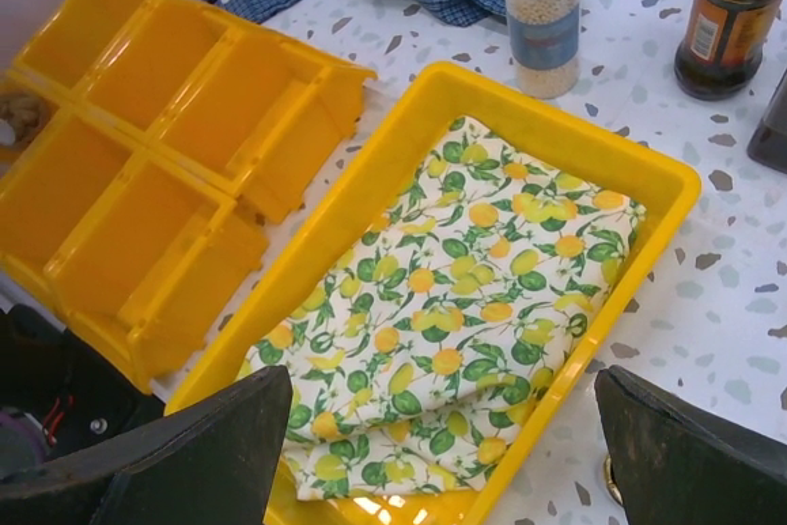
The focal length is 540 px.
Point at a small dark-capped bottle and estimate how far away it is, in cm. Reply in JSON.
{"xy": [736, 10], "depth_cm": 36.3}
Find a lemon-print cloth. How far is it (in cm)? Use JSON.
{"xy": [424, 350], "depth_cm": 38.1}
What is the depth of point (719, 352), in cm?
38.9
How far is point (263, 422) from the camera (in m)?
0.13
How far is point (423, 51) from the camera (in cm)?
53.7
